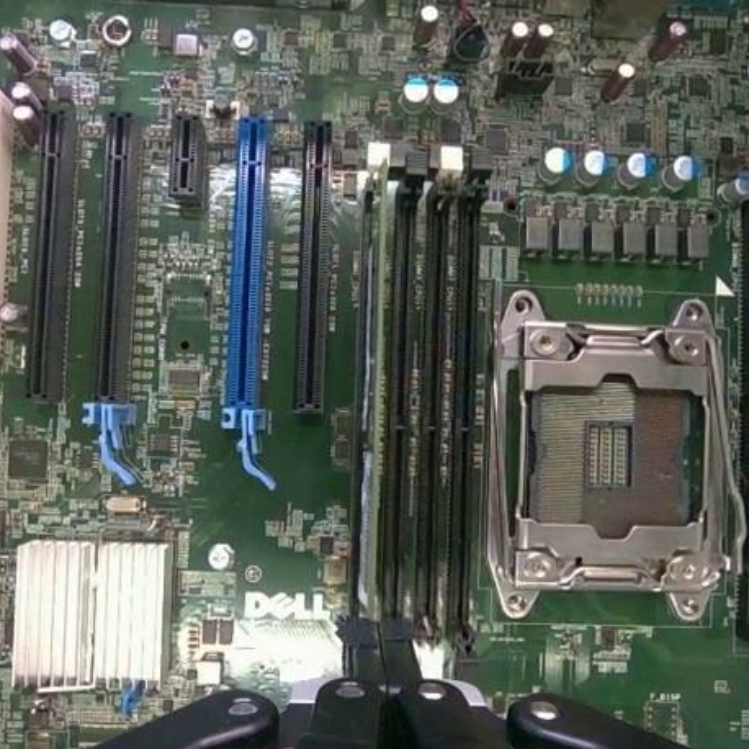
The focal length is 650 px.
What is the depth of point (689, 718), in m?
0.205
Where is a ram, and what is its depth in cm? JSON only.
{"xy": [375, 375], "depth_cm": 20.4}
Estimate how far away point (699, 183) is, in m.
0.213
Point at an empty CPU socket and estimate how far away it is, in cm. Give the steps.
Position in the image: (618, 442)
Opposite edges: (609, 589), (614, 326)
Size in the image = √((614 - 609)² + (589 - 326)²) = 263 px
Real size ≈ 8.4 cm
Distance from the camera = focal length × real size / size in the image = 650 × 8.4 / 263 = 20.8 cm
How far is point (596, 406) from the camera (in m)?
0.205
